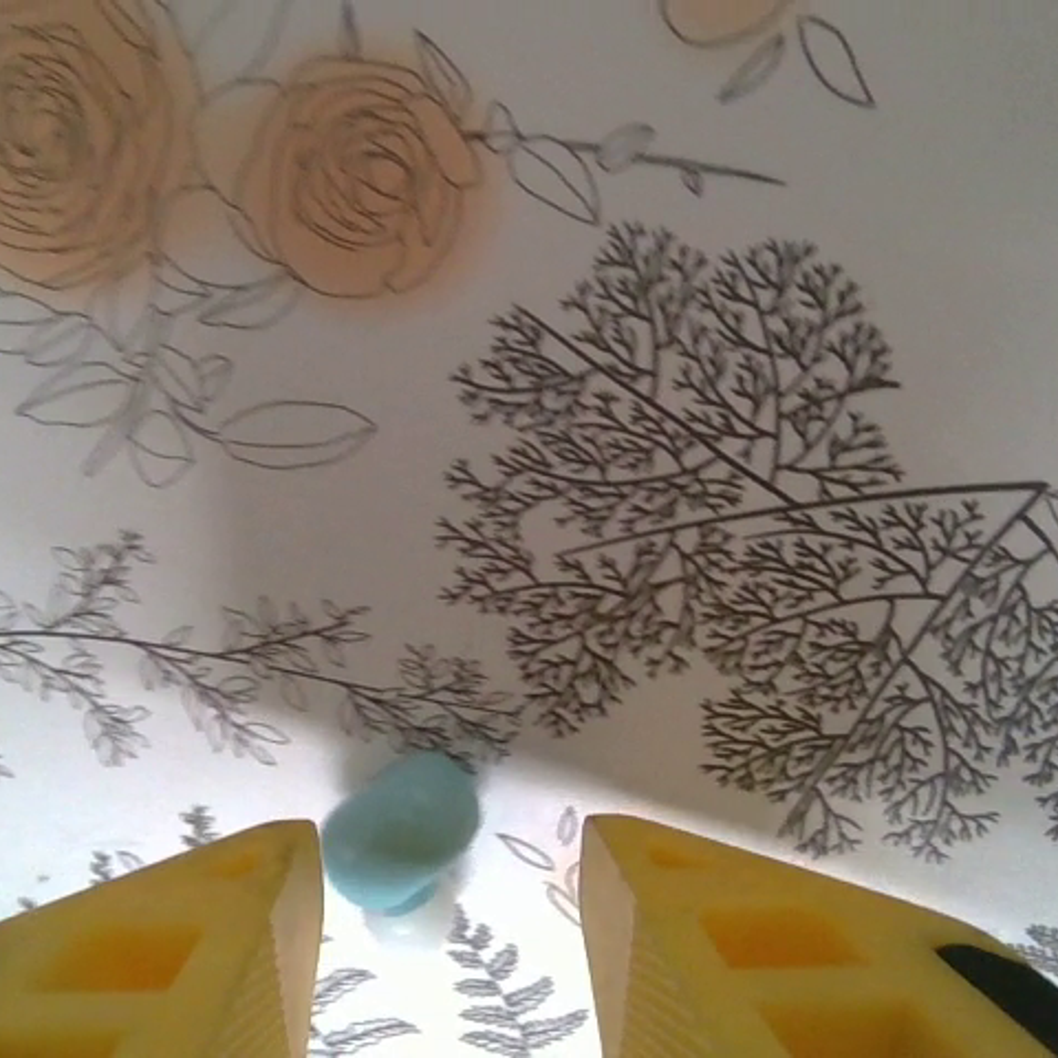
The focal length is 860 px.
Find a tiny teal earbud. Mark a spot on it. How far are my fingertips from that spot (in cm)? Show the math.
Where the fingertips would meet: pixel (451, 856), depth ≈ 9.3 cm
Tiny teal earbud: pixel (393, 838), depth ≈ 10.6 cm
Ahead = object depth - fingertip depth = 10.6 - 9.3 = 1.3 cm
Right of the fingertips ≈ -0.7 cm
Down from the fingertips ≈ 0.2 cm
Straight-line distance = √(ahead² + right² + down²) = √(1.3² + (-0.7)² + 0.2²) = 1.5 cm
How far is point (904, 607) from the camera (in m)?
0.09
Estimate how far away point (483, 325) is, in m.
0.10
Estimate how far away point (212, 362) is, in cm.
10.7
